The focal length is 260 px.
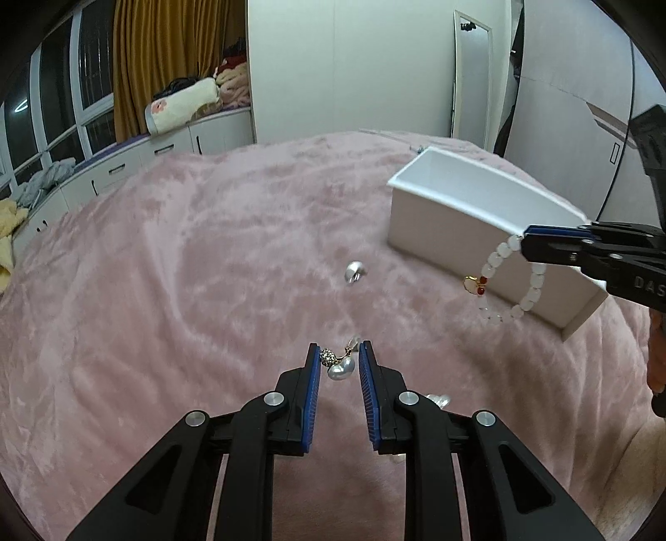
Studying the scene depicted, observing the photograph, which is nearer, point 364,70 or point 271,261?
point 271,261

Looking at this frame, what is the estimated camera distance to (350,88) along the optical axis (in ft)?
3.265

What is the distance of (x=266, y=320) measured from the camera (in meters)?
0.221

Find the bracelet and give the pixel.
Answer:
[516, 277]

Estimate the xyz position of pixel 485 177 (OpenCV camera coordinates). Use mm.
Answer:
(232, -171, 322)

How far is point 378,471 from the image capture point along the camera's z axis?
14.6 cm

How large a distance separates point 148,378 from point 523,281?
0.391m

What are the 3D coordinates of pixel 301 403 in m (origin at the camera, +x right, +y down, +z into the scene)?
(-0.012, 0.039, 0.079)

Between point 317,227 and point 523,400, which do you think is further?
point 317,227

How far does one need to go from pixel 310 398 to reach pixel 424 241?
261 mm

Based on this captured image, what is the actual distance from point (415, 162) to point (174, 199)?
391 millimetres

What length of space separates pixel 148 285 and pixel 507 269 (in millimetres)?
397

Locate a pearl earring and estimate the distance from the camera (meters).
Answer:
[340, 366], 0.116 meters

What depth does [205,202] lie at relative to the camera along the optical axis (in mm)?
375

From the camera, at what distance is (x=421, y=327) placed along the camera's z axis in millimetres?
239

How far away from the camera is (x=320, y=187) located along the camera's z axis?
424 mm

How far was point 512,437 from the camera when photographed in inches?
2.10

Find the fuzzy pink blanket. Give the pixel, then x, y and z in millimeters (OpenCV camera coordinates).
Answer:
(187, 271), at (-170, -18, 259)

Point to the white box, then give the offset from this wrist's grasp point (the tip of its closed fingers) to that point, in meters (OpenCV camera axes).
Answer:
[466, 225], offset (0.140, -0.100, 0.111)

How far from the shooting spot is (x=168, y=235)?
29.7cm

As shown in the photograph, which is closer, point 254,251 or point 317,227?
point 254,251
